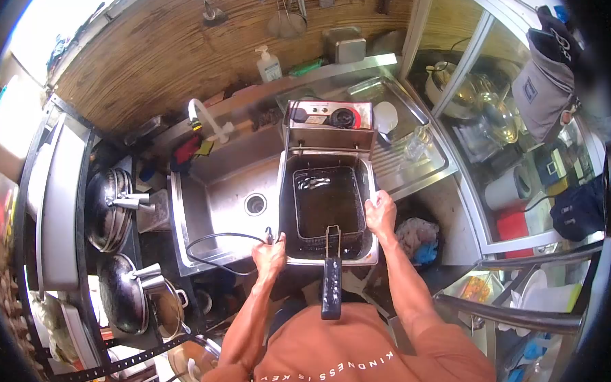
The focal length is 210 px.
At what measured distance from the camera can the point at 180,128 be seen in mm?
785

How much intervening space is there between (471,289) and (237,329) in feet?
2.637

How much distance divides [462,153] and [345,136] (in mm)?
598

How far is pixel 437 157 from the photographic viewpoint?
2.392 ft

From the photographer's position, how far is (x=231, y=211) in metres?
1.002

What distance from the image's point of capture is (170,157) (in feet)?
2.641

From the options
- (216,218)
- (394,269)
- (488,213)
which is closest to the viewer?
(394,269)

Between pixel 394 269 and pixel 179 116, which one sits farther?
pixel 179 116

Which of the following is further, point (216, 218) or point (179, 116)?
point (216, 218)

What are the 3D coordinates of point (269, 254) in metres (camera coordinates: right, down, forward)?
(-0.084, 0.147, 0.470)

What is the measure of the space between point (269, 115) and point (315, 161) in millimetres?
342

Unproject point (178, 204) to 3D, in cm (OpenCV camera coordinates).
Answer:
(-53.0, 5.9, 76.4)

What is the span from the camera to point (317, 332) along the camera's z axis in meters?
0.336

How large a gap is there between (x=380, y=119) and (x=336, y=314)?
68.5cm

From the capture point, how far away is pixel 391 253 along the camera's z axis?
0.451 metres

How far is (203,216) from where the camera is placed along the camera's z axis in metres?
0.983

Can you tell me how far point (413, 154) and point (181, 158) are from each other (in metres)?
0.964

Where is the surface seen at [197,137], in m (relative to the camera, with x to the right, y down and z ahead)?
(-0.474, -0.234, 0.814)

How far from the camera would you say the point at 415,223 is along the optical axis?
46.30 inches

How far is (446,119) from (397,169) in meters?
0.403

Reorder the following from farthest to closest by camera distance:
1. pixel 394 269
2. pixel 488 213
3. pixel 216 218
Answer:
pixel 216 218
pixel 488 213
pixel 394 269

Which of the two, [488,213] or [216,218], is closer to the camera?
[488,213]

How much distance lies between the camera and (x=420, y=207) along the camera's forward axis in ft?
3.875
